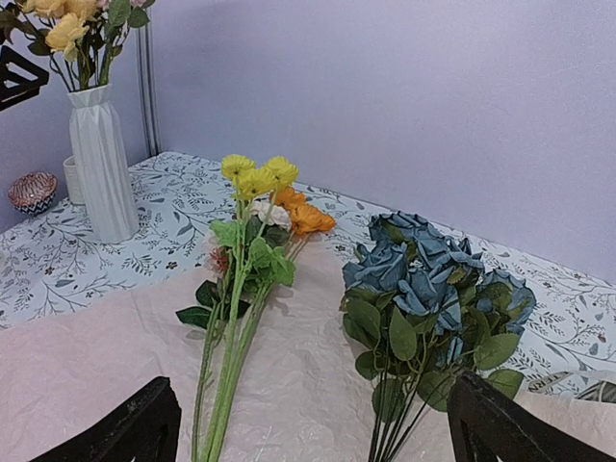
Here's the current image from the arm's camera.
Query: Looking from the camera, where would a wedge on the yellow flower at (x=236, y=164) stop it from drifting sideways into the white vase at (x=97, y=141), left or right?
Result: Left.
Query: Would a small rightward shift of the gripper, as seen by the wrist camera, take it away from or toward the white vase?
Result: Away from.
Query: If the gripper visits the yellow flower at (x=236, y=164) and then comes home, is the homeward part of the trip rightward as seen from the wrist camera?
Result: Yes.
